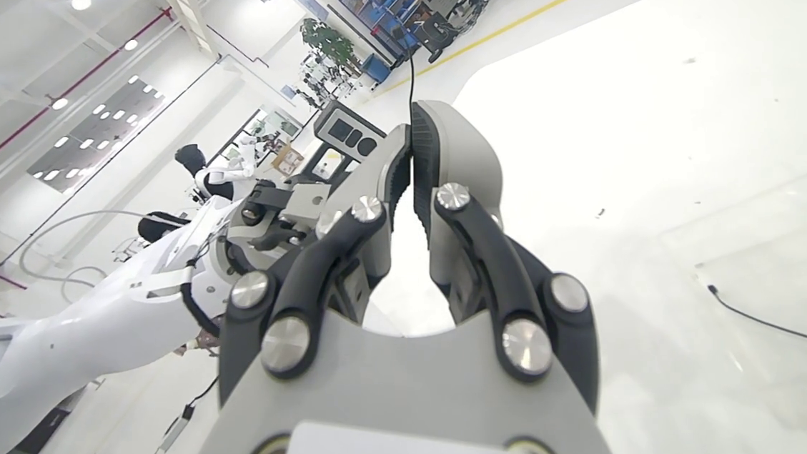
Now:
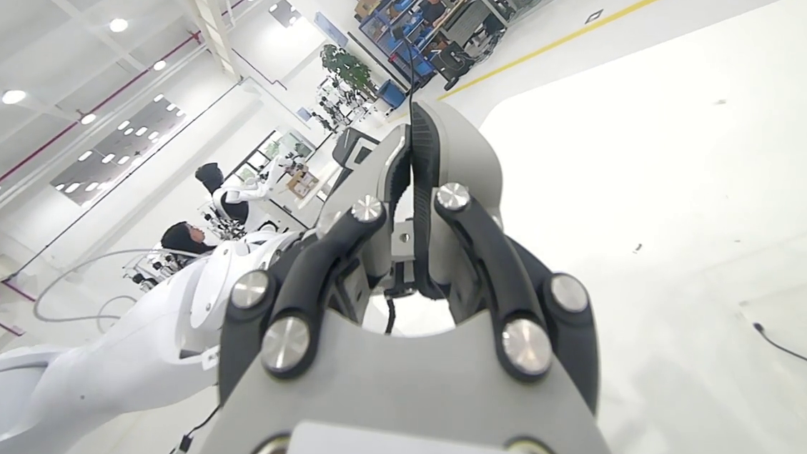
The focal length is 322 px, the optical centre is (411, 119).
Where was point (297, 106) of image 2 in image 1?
[281, 84]
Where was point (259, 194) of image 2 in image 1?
[246, 174]
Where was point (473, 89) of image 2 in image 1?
[457, 60]
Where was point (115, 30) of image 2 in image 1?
[78, 8]
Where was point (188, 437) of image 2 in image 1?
[190, 406]
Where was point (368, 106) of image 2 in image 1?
[353, 81]
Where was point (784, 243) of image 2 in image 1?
[743, 203]
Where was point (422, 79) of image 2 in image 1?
[406, 52]
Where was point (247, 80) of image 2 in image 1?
[226, 58]
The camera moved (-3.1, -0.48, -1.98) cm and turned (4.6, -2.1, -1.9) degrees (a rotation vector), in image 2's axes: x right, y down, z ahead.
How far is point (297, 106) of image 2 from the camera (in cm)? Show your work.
Same point in image 1: (281, 84)
Lens distortion: small
Without the rotation = (281, 84) rotated by (-4.6, 2.1, 1.9) degrees = (296, 106)
Shift in x = 296 − 297 = -1 px, too small to triangulate
Depth ≈ 623.1 cm
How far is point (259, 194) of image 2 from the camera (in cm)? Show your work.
Same point in image 1: (246, 174)
Lens distortion: small
Without the rotation = (246, 174) rotated by (-4.6, 2.1, 1.9) degrees = (256, 194)
Shift in x = 256 − 259 = -3 px, too small to triangulate
Depth ≈ 269.6 cm
